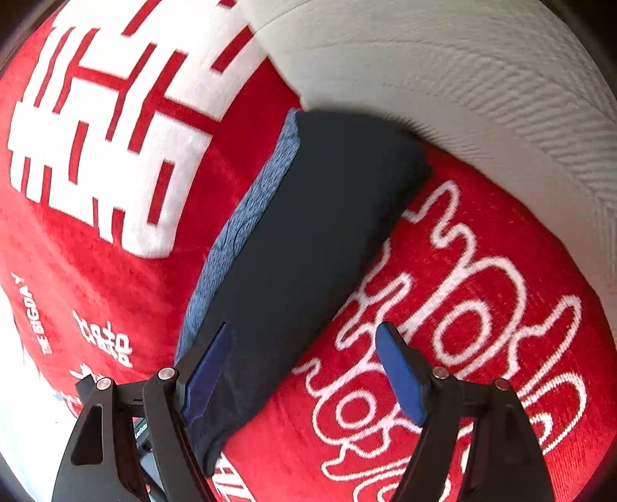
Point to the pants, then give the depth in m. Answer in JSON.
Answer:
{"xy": [309, 239], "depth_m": 0.160}

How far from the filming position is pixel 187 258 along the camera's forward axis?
28.6cm

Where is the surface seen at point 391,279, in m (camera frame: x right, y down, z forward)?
(0.051, 0.009, 0.130)

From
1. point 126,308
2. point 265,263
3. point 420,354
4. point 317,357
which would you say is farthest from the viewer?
point 126,308

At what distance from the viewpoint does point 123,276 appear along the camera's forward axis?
0.249m

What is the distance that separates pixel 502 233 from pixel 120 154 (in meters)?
0.314

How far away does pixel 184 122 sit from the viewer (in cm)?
17.9

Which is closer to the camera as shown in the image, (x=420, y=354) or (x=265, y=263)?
(x=420, y=354)

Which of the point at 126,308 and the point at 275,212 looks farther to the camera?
the point at 126,308

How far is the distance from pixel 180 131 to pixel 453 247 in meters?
0.244

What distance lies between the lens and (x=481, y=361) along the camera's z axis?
0.276ft

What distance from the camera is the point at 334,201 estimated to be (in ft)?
0.486

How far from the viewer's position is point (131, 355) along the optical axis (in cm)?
36.2

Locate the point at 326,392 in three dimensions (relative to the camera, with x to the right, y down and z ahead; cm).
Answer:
(1.6, 8.9, 14.8)

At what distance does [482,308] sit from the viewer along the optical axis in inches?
3.54

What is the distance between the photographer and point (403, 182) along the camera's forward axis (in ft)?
0.394

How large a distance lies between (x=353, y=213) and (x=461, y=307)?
8.2cm

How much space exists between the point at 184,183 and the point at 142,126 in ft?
0.265
